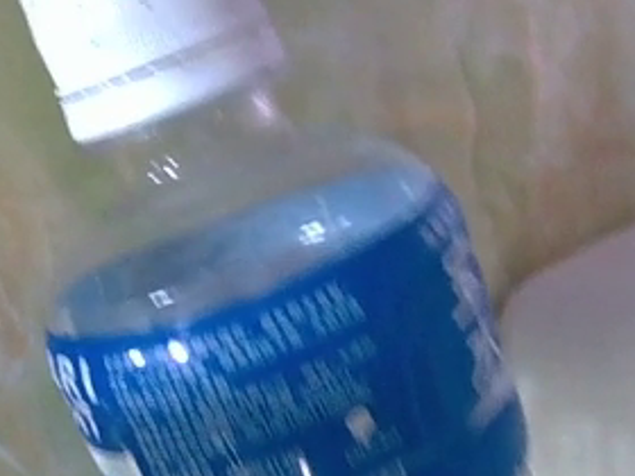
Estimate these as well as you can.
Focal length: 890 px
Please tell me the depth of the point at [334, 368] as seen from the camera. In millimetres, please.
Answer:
around 112mm
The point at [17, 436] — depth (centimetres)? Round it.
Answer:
around 14cm
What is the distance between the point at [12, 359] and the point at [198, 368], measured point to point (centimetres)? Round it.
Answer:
around 5cm
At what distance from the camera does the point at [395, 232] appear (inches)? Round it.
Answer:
around 5in
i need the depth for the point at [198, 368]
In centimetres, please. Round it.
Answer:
around 11cm
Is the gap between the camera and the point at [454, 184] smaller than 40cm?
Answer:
yes
